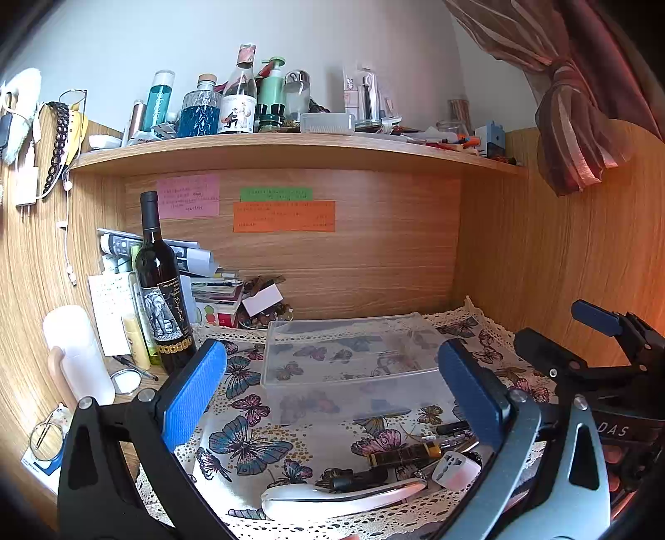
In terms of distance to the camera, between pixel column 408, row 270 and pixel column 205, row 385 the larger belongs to pixel column 408, row 270.
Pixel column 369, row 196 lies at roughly 0.518 m from the camera.
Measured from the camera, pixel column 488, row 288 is 0.476 m away.
